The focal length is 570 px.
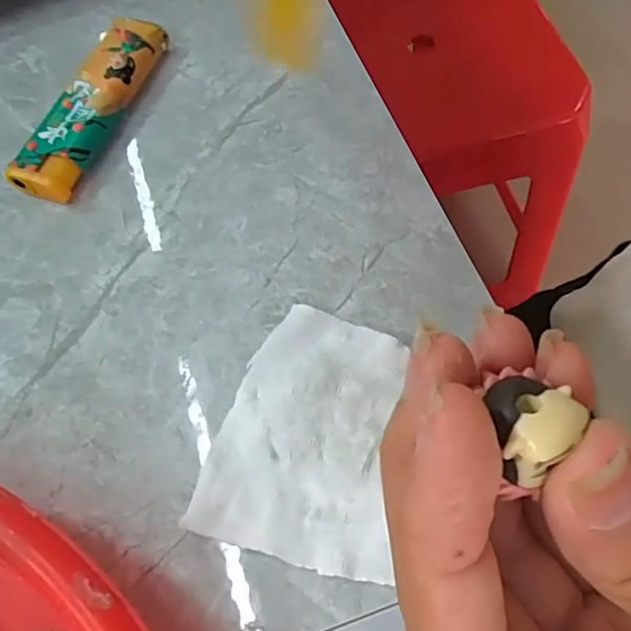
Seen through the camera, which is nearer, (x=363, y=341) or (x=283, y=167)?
(x=363, y=341)

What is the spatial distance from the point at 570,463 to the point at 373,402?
7.7 centimetres

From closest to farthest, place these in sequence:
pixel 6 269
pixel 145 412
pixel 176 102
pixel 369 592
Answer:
pixel 369 592, pixel 145 412, pixel 6 269, pixel 176 102

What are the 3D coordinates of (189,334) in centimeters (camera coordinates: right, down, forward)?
(-3.7, 0.6, 16.7)

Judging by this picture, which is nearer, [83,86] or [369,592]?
[369,592]

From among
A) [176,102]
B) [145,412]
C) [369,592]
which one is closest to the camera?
[369,592]

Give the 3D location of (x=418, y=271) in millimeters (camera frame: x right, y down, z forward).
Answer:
(31, -13, 171)

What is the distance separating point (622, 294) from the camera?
0.32 metres

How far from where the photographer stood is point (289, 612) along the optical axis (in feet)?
0.44

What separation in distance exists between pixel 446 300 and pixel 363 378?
0.04 meters

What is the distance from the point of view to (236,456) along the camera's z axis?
149mm

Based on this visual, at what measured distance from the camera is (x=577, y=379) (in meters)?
0.09

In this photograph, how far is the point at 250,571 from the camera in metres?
0.14

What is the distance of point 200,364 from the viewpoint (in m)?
0.16

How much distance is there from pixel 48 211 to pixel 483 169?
0.51 meters

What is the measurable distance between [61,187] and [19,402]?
0.07m

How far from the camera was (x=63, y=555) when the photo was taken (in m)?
0.12

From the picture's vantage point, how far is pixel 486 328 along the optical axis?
10.0 centimetres

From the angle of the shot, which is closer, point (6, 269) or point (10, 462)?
point (10, 462)

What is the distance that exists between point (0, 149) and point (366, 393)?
0.515 ft

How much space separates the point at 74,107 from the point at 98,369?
0.307 ft

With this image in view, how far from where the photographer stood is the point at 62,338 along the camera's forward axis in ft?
0.56

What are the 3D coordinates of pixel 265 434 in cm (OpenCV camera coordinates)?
(-1.3, 3.2, 15.1)
